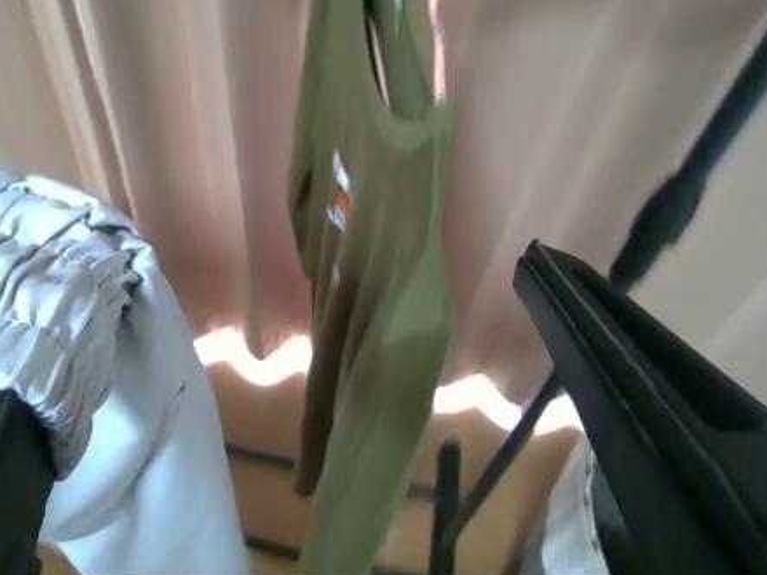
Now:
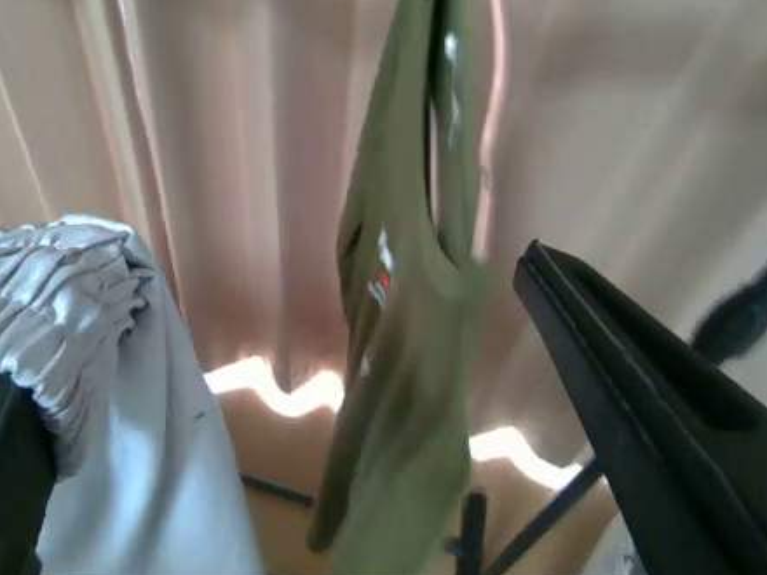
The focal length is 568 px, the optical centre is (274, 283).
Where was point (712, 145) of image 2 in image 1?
[646, 73]
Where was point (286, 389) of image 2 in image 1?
[259, 356]
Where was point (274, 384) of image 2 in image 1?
[247, 352]
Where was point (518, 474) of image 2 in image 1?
[488, 423]
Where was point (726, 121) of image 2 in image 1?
[657, 47]
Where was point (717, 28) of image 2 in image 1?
out of view
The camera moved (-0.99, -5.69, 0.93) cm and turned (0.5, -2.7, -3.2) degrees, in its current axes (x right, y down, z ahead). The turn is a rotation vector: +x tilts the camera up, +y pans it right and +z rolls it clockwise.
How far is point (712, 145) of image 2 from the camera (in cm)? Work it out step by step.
In image 1: (646, 73)
Lens distortion: small
Corrected for the turn = (646, 73) rotated by (-0.5, 2.7, 3.2) degrees = (696, 94)
Shift in y = 94 - 145 = -51 px
Pixels from centre = 94 - 283 = -189 px
Depth = (focal length * move down - pixels from centre * move ahead) / shift = (568 * (-5.69) - (-189) * 0.93) / (-51) = (-3231.92 - (-175.77)) / (-51) = -3056.15 / (-51) = 59.9 cm
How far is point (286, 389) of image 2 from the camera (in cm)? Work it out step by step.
In image 1: (259, 356)
Lens distortion: small
Corrected for the turn = (259, 356) rotated by (-0.5, 2.7, 3.2) degrees = (282, 361)
Shift in y = 361 - 389 = -28 px
Pixels from centre = 361 - 283 = 78 px
Depth = (focal length * move down - pixels from centre * move ahead) / shift = (568 * (-5.69) - 78 * 0.93) / (-28) = (-3231.92 - 72.54) / (-28) = -3304.46 / (-28) = 118.0 cm
